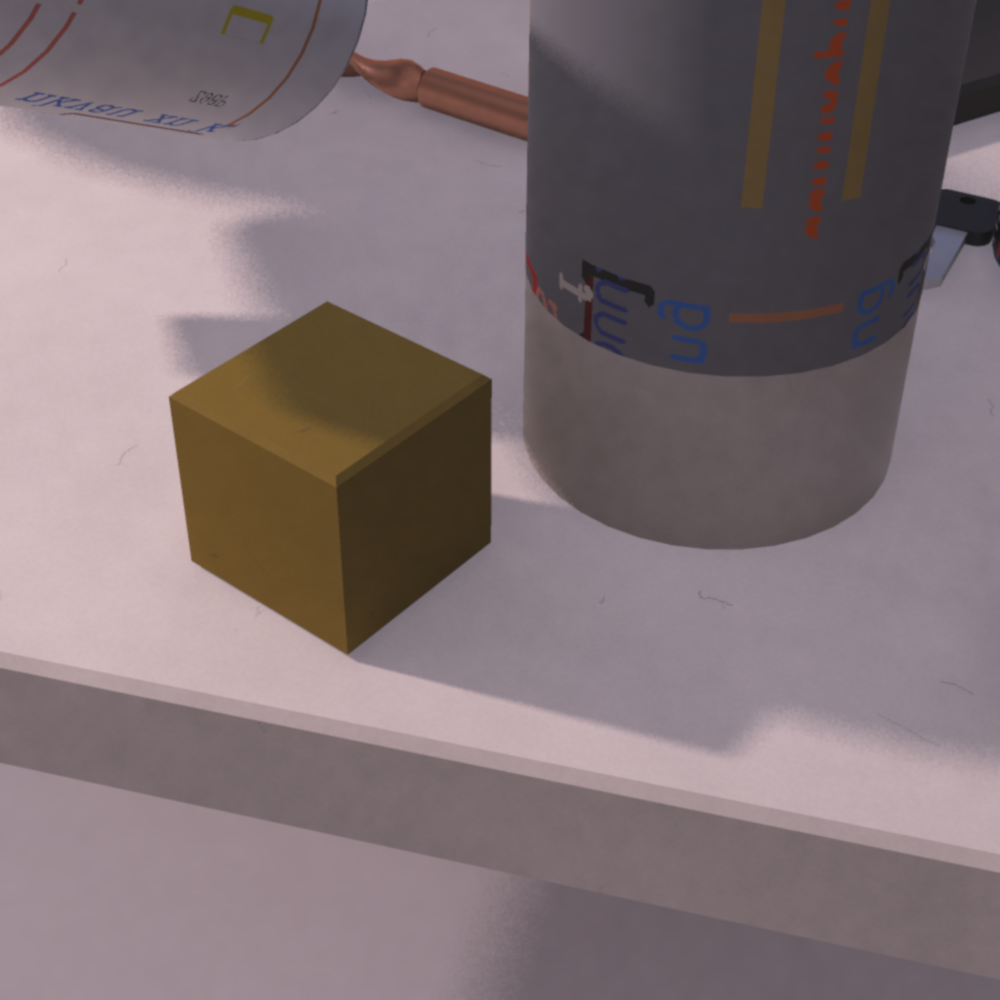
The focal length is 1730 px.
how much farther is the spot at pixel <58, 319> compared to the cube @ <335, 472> Depth difference is 4.3 in.
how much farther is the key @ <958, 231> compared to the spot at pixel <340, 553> Depth difference is 5.0 in.
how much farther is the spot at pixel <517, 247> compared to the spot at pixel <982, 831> Depth difference is 5.5 in.
